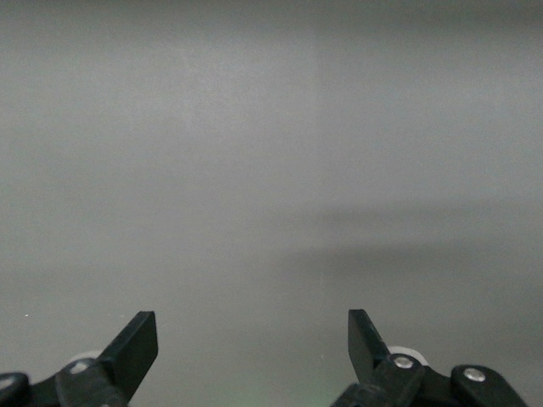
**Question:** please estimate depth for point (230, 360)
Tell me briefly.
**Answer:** In camera coordinates, point (230, 360) has a depth of 0.636 m.

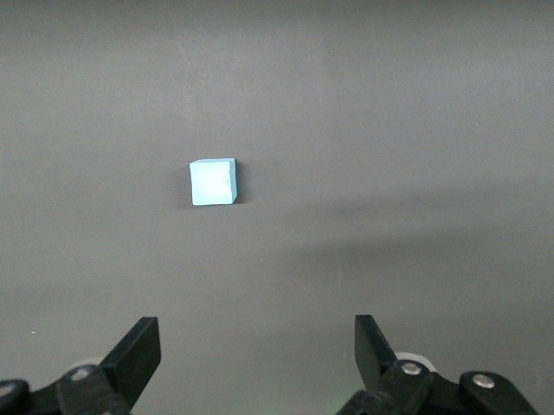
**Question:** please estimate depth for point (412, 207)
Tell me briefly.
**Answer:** In camera coordinates, point (412, 207) has a depth of 0.552 m.

